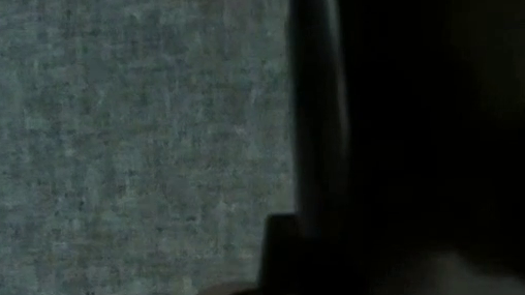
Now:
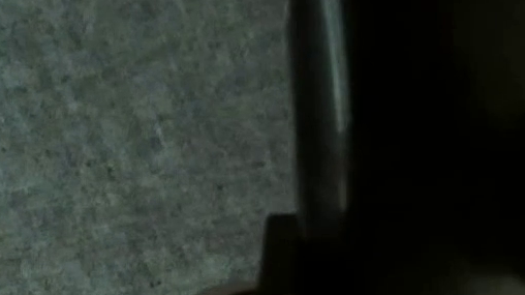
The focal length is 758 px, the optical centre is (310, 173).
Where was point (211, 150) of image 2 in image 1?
[160, 202]
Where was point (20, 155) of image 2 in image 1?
[15, 179]
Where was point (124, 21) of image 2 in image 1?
[125, 103]
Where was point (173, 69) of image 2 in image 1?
[149, 142]
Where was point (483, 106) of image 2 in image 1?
moved
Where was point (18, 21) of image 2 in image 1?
[49, 86]
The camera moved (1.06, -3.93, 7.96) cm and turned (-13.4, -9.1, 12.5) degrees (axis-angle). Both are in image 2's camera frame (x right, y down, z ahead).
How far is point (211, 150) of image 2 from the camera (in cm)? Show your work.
Same point in image 1: (160, 202)
Lens distortion: small
Corrected for the turn = (160, 202) rotated by (13.4, 9.1, -12.5) degrees = (271, 44)
Disparity in y = 44 - 150 = -106 px
Pixels from centre = 44 - 173 = -129 px
Depth = (focal length × move down - pixels from centre × move ahead) / disparity = (758 × (-3.93) - (-129) × 7.96) / (-106) = (-2978.94 - (-1026.84)) / (-106) = -1952.1 / (-106) = 18.4 cm
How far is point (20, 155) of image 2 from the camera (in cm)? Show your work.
Same point in image 1: (15, 179)
Lens distortion: small
Corrected for the turn = (15, 179) rotated by (13.4, 9.1, -12.5) degrees = (132, 54)
Disparity in x = 132 - 20 = 112 px
Pixels from centre = 132 - 310 = -178 px
Depth = (focal length × move right - pixels from centre × move ahead) / disparity = (758 × 1.06 - (-178) × 7.96) / 112 = (803.48 - (-1416.88)) / 112 = 2220.36 / 112 = 19.8 cm
